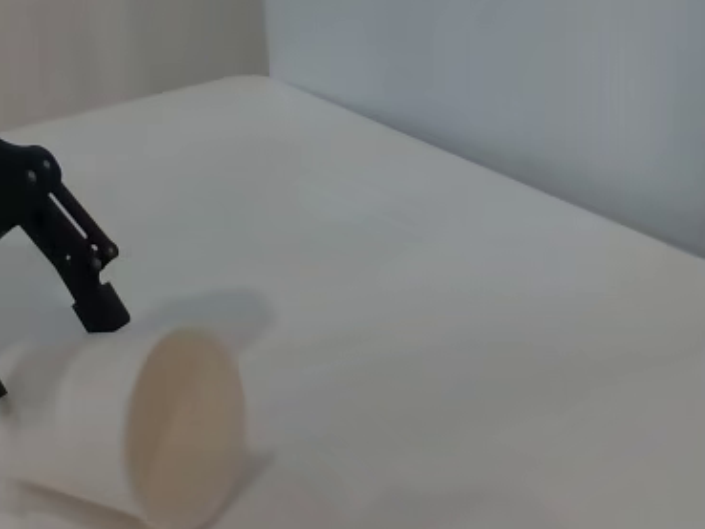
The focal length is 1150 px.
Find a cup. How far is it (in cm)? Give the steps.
Pixel: (125, 423)
Endpoints: (86, 499), (145, 332)
Apparent size = sqrt((145 - 86)**2 + (499 - 332)**2) = 177 px
True size ~ 6.1 cm
Depth = focal length * true size / apparent size = 1150 * 6.1 / 177 = 39.6 cm
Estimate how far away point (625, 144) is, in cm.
57.8
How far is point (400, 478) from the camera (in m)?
0.425
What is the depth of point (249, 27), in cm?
114.4
